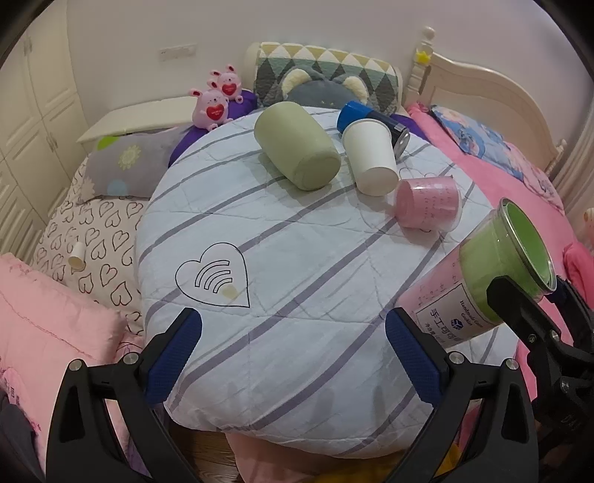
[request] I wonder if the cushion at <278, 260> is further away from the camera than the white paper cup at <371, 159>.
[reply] No.
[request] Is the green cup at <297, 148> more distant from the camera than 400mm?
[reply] No.
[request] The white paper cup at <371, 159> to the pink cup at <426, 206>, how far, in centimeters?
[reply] Roughly 8.1cm.
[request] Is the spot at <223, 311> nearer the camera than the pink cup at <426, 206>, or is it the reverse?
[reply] The spot at <223, 311>.
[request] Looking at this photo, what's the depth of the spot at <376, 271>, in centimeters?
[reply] Roughly 20.5cm.
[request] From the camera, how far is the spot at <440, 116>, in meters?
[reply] Roughly 0.860m.
